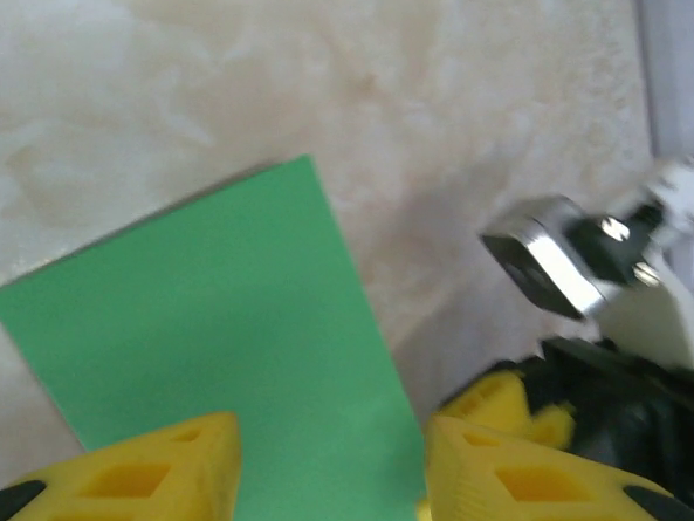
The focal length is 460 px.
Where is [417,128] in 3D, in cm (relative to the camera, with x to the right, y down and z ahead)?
(3.3, -6.3, 22.2)

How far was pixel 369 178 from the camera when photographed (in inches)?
7.87

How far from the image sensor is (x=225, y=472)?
82 mm

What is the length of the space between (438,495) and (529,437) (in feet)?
0.280

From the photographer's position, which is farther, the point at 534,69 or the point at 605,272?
the point at 534,69

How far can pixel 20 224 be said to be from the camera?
0.114 m

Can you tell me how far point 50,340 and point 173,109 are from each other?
0.076 metres

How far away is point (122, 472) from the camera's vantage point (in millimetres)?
70

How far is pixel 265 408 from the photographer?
0.149 m

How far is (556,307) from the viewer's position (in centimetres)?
17.0

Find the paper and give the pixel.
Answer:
(220, 324)

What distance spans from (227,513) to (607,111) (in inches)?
16.92

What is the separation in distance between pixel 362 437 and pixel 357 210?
0.090 metres

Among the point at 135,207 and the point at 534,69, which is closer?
the point at 135,207

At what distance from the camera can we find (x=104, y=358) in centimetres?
12.3

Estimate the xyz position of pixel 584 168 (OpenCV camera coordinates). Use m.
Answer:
(0.183, -0.071, 0.360)

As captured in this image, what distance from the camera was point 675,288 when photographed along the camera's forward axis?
14.8 cm

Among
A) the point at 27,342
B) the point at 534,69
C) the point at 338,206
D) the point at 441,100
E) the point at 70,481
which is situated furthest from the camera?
the point at 534,69
